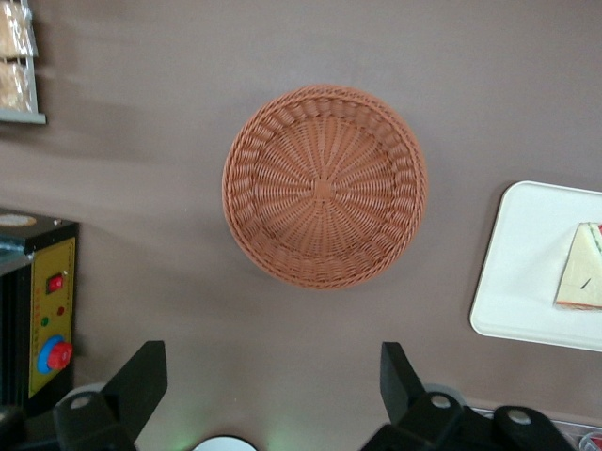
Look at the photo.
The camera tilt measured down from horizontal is 78°.
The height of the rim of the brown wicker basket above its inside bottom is 4.4 cm.
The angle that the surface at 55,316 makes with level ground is 89°.
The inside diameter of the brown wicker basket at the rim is 27.3 cm.
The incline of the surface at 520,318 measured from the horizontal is 0°.
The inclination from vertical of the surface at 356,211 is 90°.
